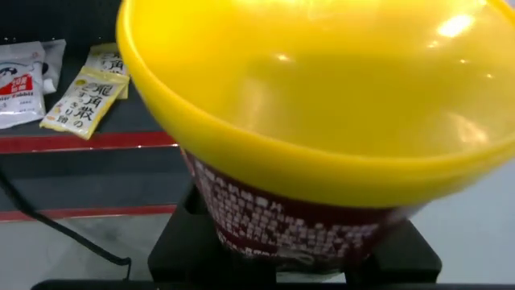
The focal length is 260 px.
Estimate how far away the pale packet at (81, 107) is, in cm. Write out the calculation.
Physical size ≈ 18.4 cm
Endpoints: (64, 131), (106, 72)
Size in the image = √((106 − 64)² + (131 − 72)²) = 72 px
Depth = focal length × physical size ÷ size in the image = 260 × 18.4 ÷ 72 = 66.4 cm
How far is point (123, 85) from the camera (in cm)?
66.4
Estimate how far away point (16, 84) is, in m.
0.627
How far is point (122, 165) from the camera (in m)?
1.006
